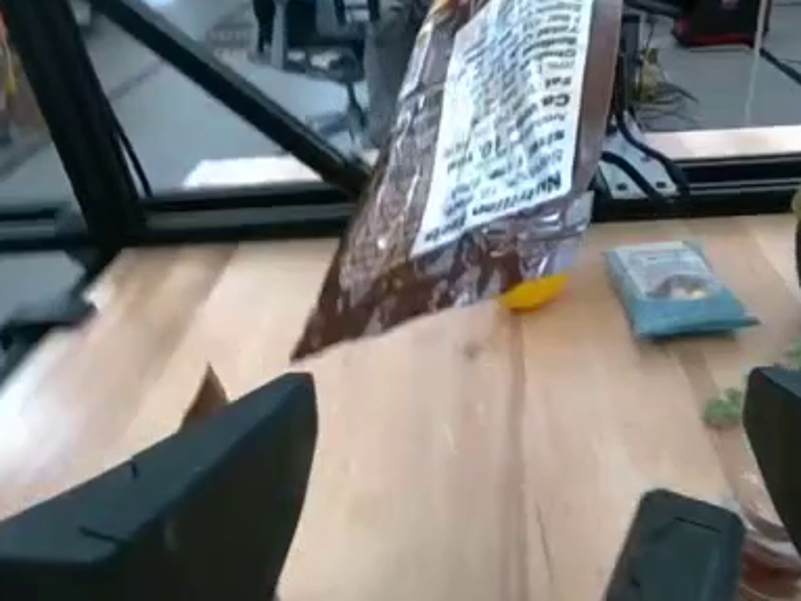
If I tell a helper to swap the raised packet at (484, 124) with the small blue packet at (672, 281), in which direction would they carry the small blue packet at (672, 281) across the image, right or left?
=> left
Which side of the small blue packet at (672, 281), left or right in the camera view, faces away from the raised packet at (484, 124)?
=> right
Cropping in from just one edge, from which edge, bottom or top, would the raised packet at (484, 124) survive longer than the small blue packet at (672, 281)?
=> bottom
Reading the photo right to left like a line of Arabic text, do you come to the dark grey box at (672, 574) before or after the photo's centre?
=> before
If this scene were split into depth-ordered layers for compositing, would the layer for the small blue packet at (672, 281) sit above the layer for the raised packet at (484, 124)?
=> no
